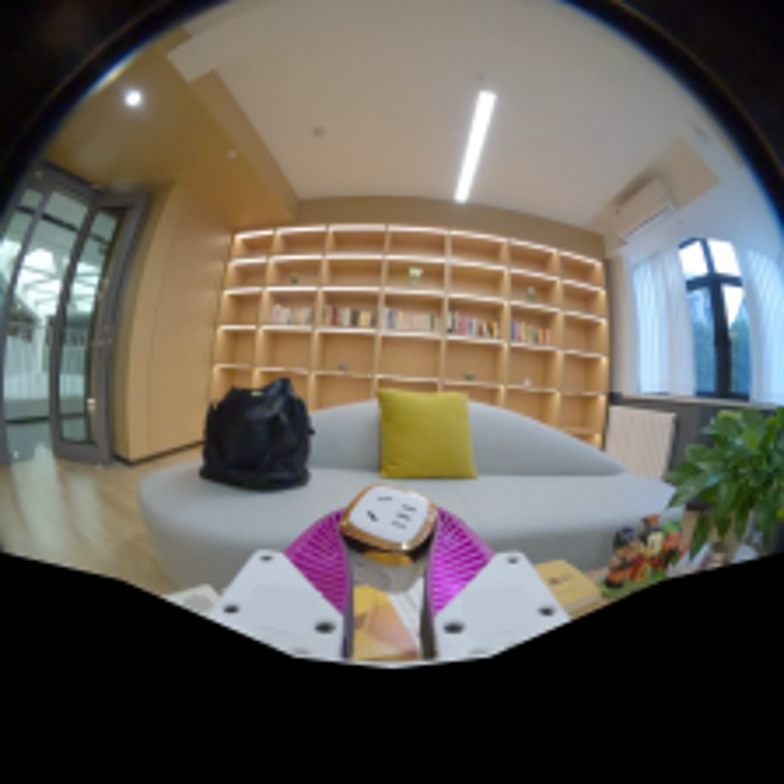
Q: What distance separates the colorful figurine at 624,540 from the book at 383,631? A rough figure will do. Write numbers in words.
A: thirty-nine centimetres
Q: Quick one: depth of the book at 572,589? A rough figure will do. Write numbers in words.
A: thirty-four centimetres
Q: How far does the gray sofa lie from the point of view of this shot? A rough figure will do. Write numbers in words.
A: one hundred three centimetres
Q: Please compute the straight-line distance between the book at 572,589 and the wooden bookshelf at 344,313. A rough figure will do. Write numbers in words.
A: two hundred sixty-eight centimetres
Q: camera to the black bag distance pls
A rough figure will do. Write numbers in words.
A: eighty-one centimetres
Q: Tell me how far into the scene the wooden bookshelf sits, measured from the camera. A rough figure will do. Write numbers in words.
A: two hundred seventy-one centimetres
